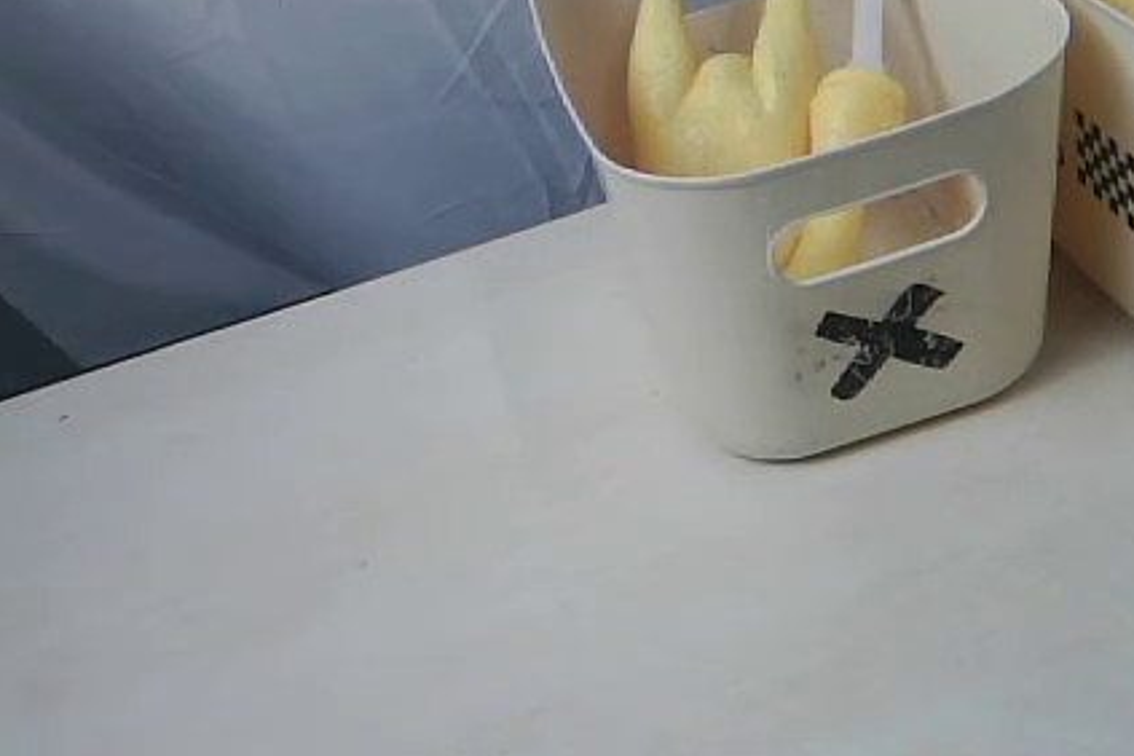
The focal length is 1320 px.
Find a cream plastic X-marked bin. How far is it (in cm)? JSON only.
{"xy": [781, 365], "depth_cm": 49.9}
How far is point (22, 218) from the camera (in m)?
0.886
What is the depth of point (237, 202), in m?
0.870
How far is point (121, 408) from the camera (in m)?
0.663
